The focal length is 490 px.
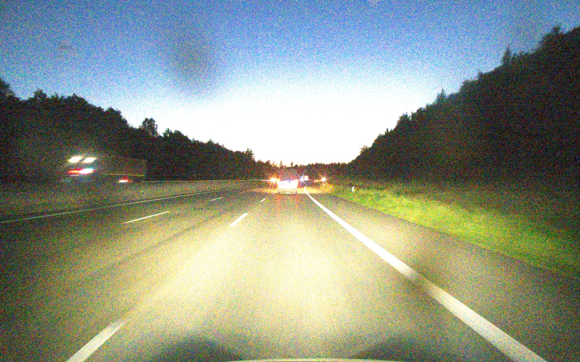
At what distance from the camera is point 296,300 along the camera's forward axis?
6238mm

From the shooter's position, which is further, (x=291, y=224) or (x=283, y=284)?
(x=291, y=224)

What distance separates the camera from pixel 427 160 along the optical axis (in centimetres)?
4073

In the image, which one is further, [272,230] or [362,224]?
[362,224]

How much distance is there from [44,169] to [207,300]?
74990 millimetres

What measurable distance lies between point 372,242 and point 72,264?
6.97 metres

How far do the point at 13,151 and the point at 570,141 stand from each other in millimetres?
73536

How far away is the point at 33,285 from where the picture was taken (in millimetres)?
6831

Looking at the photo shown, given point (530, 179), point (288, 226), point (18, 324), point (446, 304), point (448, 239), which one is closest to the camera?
point (18, 324)

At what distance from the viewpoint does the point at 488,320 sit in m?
5.51

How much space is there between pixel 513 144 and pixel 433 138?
1018 inches

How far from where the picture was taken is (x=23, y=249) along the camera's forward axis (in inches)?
393

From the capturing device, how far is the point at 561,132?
23686 millimetres

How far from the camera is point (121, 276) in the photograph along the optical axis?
296 inches

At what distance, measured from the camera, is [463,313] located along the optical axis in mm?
5743

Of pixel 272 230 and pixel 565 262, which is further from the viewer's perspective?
pixel 272 230

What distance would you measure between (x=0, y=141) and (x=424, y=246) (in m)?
77.0

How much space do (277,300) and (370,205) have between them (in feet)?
76.4

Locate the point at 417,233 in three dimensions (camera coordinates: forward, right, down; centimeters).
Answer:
(1454, 367, 157)

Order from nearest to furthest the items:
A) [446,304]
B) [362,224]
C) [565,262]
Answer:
[446,304] → [565,262] → [362,224]

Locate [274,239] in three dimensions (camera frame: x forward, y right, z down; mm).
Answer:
(12404, -511, 1506)

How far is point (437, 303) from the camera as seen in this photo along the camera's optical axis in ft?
20.2

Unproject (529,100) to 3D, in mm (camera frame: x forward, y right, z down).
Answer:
(34787, 16764, -5321)
